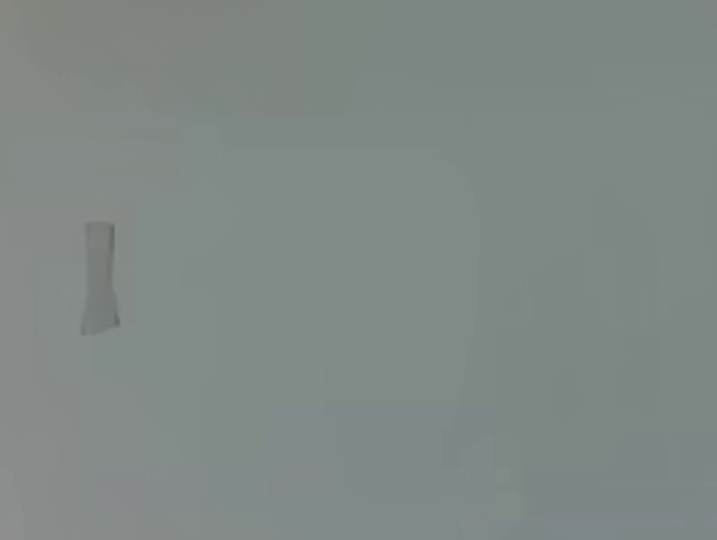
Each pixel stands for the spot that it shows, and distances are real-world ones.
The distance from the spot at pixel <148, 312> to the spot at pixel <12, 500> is 6.6 cm.
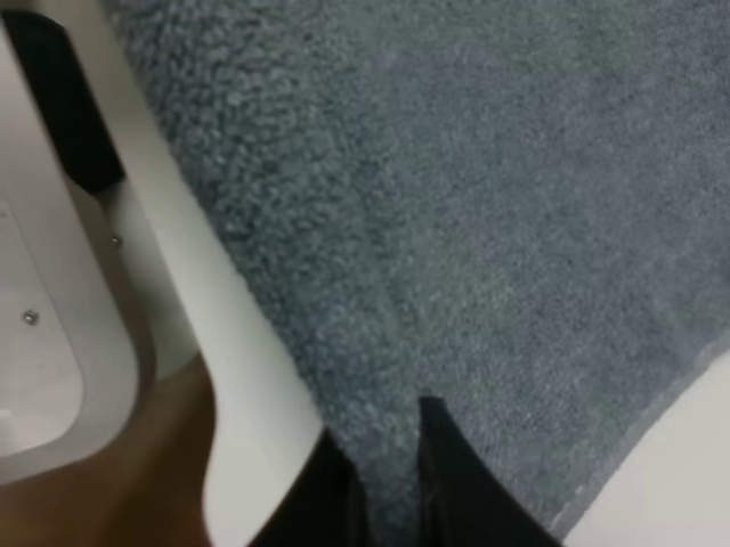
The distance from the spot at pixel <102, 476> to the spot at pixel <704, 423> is 22.5 cm.
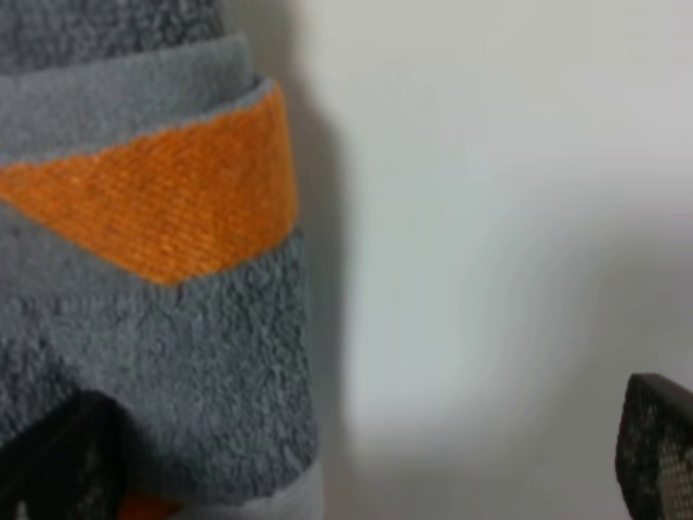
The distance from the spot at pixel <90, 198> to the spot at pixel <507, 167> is 7.1 cm.
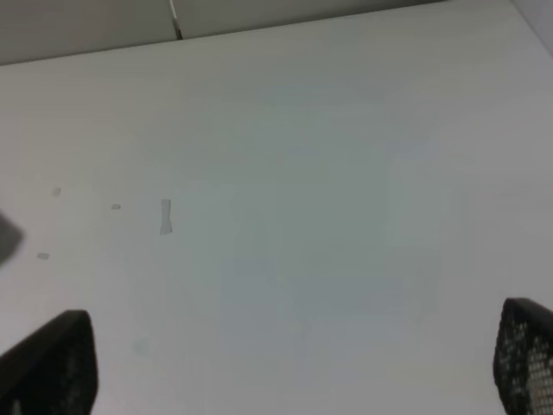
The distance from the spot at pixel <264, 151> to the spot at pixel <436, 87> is 19.6 cm.
